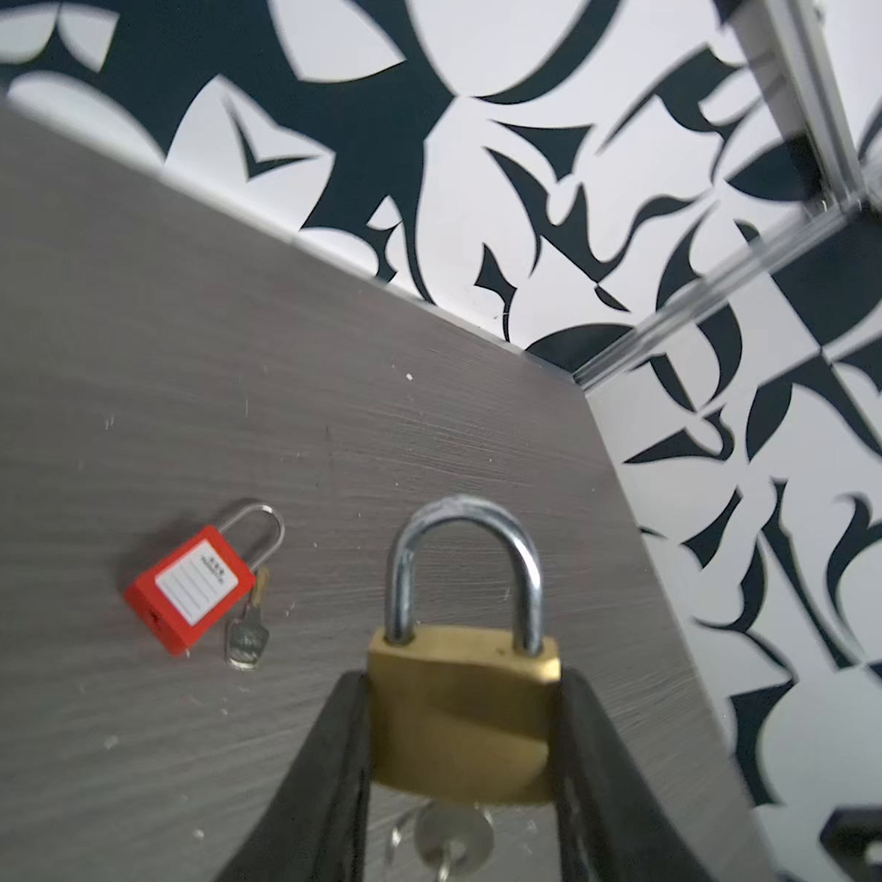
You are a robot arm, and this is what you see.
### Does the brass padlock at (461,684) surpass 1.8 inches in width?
no

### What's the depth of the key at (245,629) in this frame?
10.6 inches

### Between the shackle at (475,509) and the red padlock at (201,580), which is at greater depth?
the red padlock

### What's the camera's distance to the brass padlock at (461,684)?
3.4 inches

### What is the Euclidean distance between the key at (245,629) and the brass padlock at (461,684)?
8.8 inches

